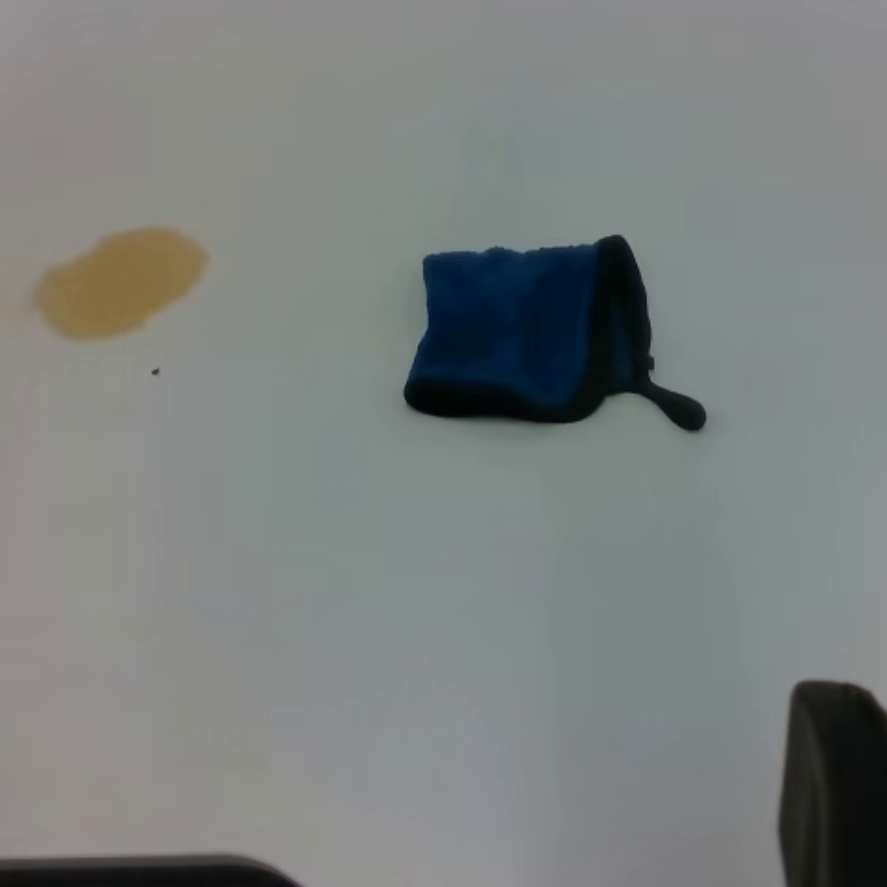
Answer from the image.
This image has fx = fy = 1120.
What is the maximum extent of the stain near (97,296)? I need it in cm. Estimated 9.0 cm.
